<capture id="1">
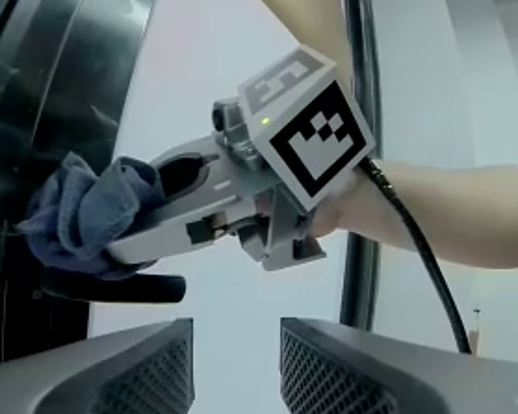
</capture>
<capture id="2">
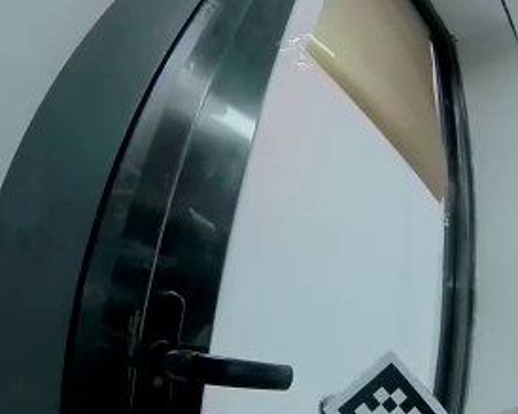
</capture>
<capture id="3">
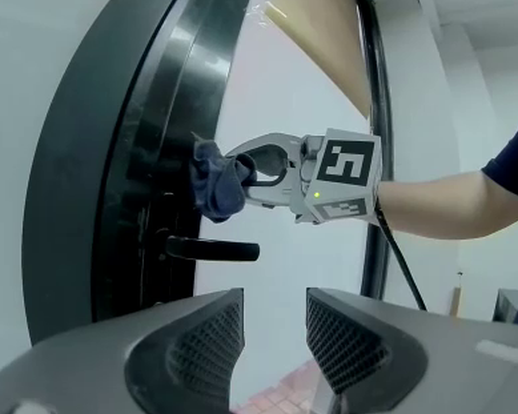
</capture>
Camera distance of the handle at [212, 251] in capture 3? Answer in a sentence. Measured from the camera, the handle at [212, 251] in capture 3 is 218 mm away.
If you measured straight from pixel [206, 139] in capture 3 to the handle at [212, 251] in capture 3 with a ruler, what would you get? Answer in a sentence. A straight line from pixel [206, 139] in capture 3 to the handle at [212, 251] in capture 3 would be 150 mm long.
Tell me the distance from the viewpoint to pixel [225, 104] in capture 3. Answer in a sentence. Pixel [225, 104] in capture 3 sits 292 mm from the camera.
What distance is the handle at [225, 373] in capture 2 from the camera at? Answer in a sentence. From the lens, the handle at [225, 373] in capture 2 is about 193 mm away.
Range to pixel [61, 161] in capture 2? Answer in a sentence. Along the camera's viewing axis, pixel [61, 161] in capture 2 is 173 mm out.
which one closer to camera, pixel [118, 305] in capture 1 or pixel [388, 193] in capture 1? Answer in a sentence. Of pixel [118, 305] in capture 1 and pixel [388, 193] in capture 1, the lower depth value goes to pixel [388, 193] in capture 1.
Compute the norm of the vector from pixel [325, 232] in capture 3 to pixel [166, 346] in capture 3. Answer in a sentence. The straight-line distance between pixel [325, 232] in capture 3 and pixel [166, 346] in capture 3 is 492 mm.
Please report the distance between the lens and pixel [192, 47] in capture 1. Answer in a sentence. Relative to the camera, pixel [192, 47] in capture 1 sits at a depth of 316 mm.
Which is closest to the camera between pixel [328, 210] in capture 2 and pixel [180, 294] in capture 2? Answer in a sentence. Measured from the camera, the closer of pixel [328, 210] in capture 2 and pixel [180, 294] in capture 2 is pixel [180, 294] in capture 2.
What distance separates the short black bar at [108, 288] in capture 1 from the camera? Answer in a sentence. The distance from the camera to the short black bar at [108, 288] in capture 1 comes out to 180 mm.
